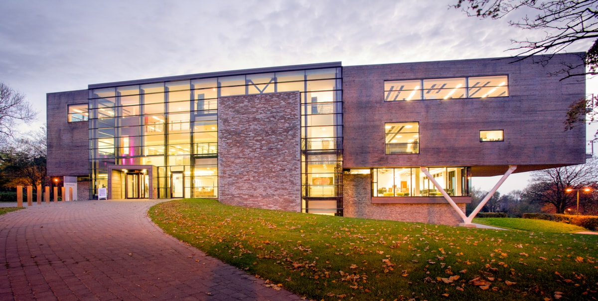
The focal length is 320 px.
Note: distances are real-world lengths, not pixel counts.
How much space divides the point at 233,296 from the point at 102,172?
90.1 feet

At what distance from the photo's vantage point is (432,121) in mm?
20766

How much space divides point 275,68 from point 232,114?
15.2ft

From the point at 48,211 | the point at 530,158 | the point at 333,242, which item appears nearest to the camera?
the point at 333,242

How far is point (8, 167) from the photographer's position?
39562mm

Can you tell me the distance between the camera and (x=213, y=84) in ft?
84.4

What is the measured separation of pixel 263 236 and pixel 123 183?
22948mm

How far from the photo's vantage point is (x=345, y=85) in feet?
72.7

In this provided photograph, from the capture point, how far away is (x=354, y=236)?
9359 mm

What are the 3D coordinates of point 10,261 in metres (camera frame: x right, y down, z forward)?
(-5.87, 2.25, 6.59)

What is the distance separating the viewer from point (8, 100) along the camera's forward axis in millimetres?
26703

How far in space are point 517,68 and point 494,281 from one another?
65.6ft

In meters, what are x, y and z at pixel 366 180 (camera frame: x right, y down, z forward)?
(4.79, 2.17, 23.12)

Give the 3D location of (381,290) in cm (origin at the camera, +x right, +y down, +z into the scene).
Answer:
(130, 220, 510)

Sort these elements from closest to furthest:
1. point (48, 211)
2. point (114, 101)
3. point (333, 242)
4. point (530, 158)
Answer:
1. point (333, 242)
2. point (48, 211)
3. point (530, 158)
4. point (114, 101)

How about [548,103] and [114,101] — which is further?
[114,101]

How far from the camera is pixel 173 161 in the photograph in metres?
26.6

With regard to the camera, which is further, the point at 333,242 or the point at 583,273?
the point at 333,242

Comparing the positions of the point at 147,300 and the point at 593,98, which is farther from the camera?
the point at 593,98

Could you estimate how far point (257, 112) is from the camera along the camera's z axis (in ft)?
75.8

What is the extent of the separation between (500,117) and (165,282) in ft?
70.1

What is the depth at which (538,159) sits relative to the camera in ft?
64.5

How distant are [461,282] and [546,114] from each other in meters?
19.6
